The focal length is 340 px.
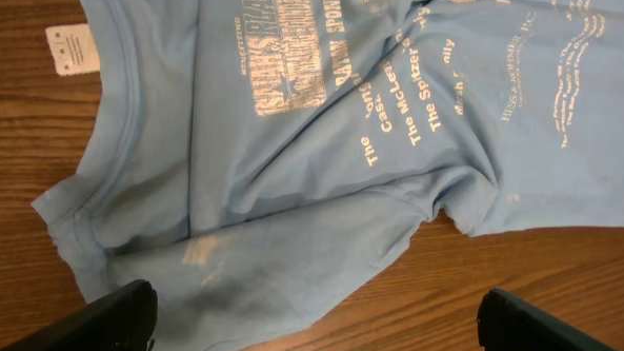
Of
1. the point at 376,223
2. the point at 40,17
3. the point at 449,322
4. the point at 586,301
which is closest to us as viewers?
the point at 40,17

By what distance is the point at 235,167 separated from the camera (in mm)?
230

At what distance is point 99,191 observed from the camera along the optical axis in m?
0.21

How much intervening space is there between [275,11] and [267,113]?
66 millimetres

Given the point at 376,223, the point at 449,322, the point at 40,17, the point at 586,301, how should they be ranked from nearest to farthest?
the point at 40,17 → the point at 376,223 → the point at 449,322 → the point at 586,301

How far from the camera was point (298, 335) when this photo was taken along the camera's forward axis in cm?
25.9

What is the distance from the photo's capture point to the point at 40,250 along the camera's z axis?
0.21 metres

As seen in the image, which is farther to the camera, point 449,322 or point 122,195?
point 449,322

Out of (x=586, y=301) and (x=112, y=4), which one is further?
(x=586, y=301)

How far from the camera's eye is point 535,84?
0.924 ft

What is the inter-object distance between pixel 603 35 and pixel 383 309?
0.30 metres

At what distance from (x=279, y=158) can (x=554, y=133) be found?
24.4 cm

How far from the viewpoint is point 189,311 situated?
0.702 ft

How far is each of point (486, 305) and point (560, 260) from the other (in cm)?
29.9

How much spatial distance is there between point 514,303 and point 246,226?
0.18 metres

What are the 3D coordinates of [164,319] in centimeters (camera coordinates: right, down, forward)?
(-9.1, 8.9, 21.2)

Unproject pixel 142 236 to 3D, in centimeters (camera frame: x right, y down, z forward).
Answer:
(-10.8, 3.9, 21.9)

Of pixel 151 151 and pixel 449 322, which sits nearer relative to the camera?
pixel 151 151

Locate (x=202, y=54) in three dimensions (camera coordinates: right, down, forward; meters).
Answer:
(-0.068, -0.076, 0.215)

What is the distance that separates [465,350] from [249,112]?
0.28m

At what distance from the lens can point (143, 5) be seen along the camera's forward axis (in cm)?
20.4

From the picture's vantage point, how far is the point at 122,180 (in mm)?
214

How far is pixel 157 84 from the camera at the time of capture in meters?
0.21
